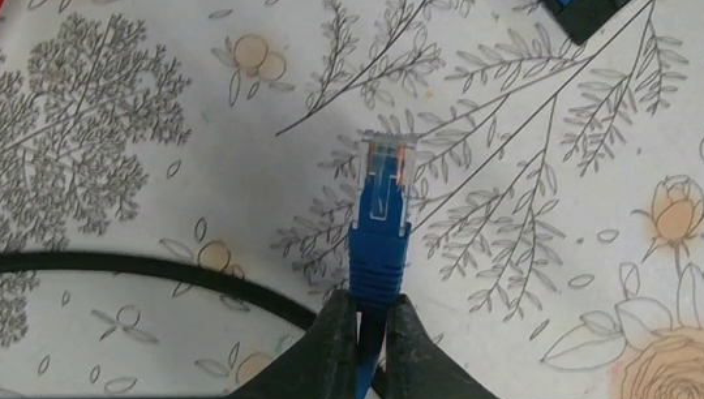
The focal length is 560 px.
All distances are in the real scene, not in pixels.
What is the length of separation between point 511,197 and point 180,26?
10.9cm

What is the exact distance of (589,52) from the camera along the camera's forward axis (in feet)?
0.54

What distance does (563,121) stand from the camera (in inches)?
6.43

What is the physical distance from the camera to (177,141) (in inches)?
6.63

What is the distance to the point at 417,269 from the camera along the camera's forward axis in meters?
0.16

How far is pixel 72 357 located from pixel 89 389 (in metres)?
0.01

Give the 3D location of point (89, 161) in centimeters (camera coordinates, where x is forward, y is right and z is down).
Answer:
(16.9, -7.7, -1.1)

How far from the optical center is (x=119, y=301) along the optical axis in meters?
0.17

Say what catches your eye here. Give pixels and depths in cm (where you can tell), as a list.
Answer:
- blue plug (381, 221): 12.2 cm
- black cable (20, 264)

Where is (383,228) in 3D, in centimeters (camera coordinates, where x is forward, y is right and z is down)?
(12.2, 0.7, 0.7)

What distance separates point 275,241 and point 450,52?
0.247ft

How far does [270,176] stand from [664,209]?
11.7 centimetres

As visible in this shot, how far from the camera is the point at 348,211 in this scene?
16.6cm

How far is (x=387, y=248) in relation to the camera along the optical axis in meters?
0.12

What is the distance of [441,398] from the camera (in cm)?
7.7
